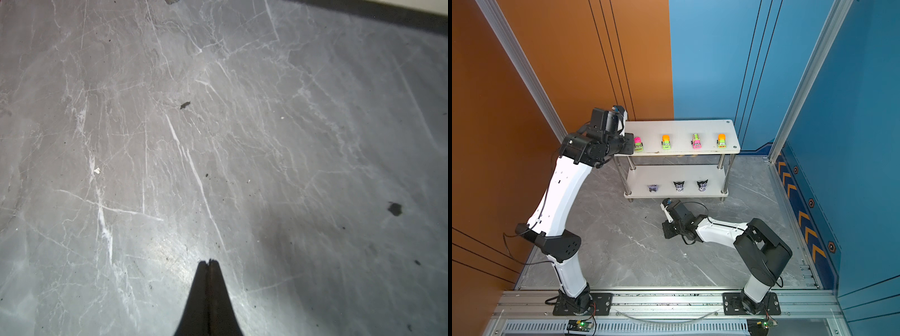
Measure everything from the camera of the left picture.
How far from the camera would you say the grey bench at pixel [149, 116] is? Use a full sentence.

In camera coordinates, the grey bench at pixel [149, 116] has a depth of 17.9 cm.

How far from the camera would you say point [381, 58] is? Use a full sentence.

In camera coordinates, point [381, 58] has a depth of 14.0 cm.

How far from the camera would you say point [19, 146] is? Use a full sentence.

In camera coordinates, point [19, 146] has a depth of 22.1 cm.

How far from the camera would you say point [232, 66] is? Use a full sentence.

In camera coordinates, point [232, 66] has a depth of 16.6 cm.

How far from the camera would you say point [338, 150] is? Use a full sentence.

In camera coordinates, point [338, 150] has a depth of 13.7 cm.

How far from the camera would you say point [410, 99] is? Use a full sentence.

In camera coordinates, point [410, 99] has a depth of 13.3 cm.

